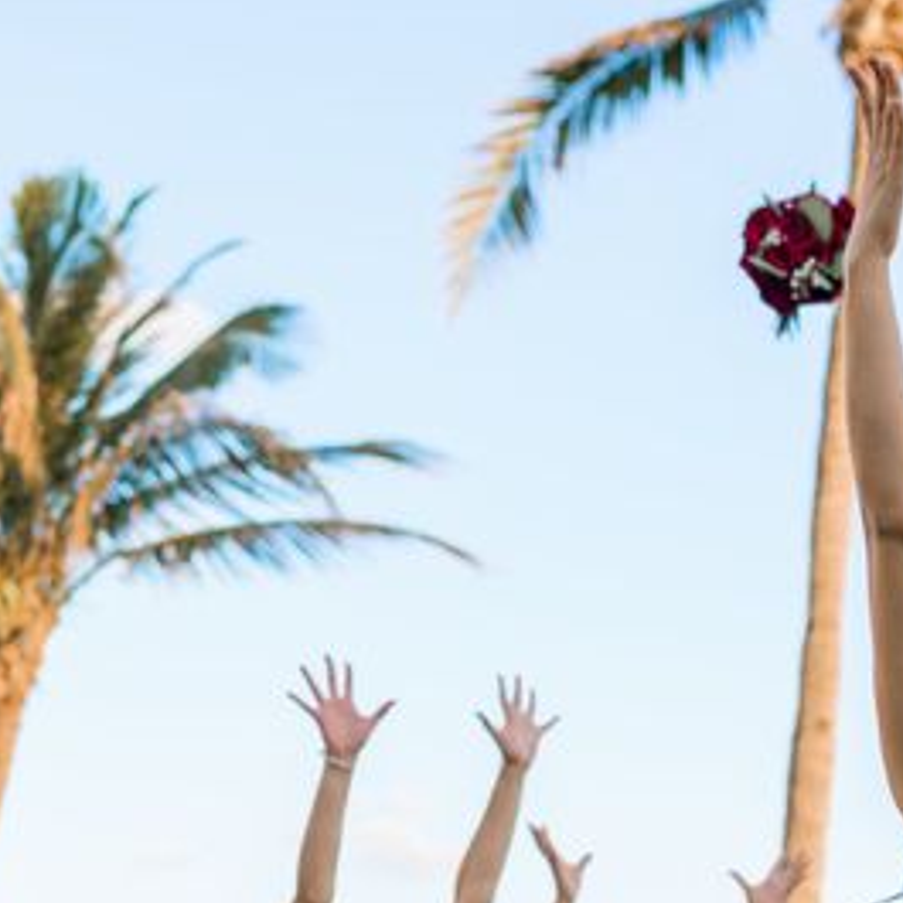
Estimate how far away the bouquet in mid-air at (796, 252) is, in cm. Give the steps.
Edges: (784, 196), (784, 330)
Physical size ≈ 20.5 cm
Apparent size = 330 - 196 = 134 px
Focal length ≈ 2740 px
Distance from the camera = focal length * physical size / apparent size = 2740 * 20.5 / 134 = 419.2 cm
